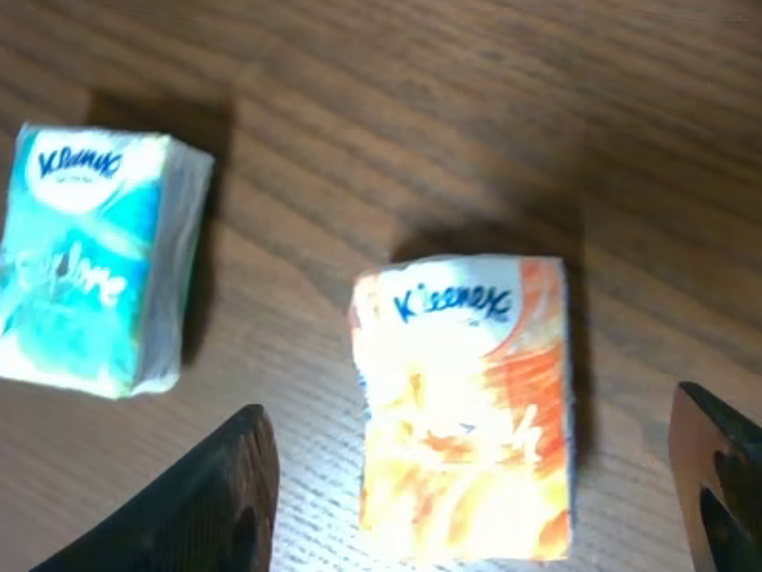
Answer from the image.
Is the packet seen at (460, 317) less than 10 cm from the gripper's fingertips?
yes
